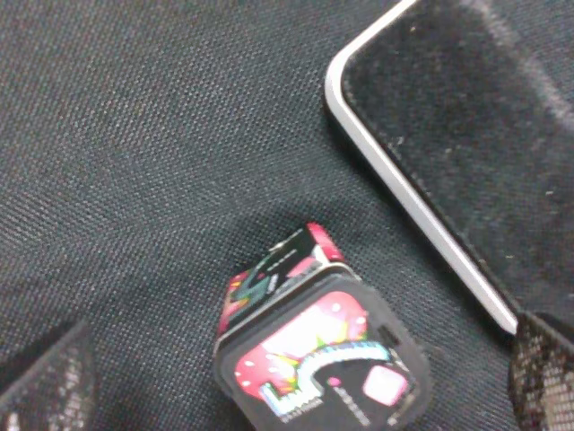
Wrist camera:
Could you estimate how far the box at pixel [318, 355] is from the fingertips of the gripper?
0.3 inches.
